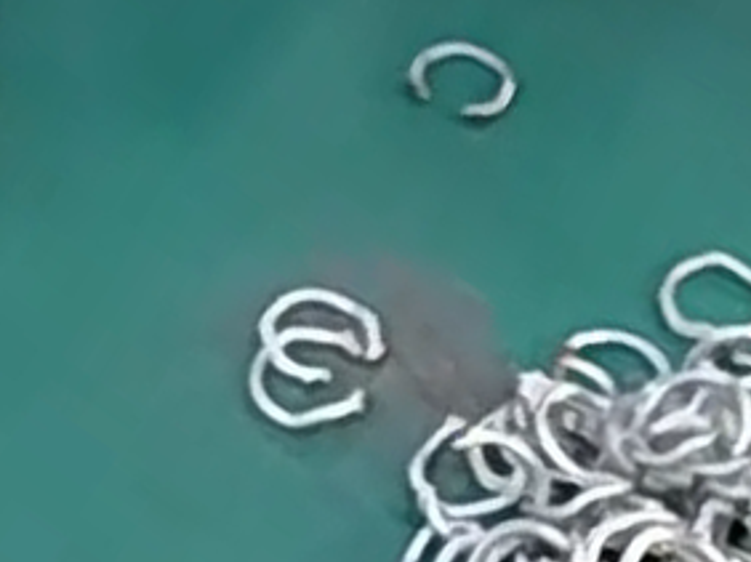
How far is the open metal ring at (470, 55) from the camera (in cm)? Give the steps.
Edges: (413, 58), (515, 99)
Real span ≈ 2.7 cm
Span in pixels = √((515 - 413)² + (99 - 58)²) = 110 px
Focal length ≈ 1840 px
Distance = focal length × real span / span in pixels = 1840 × 2.7 / 110 = 45.2 cm
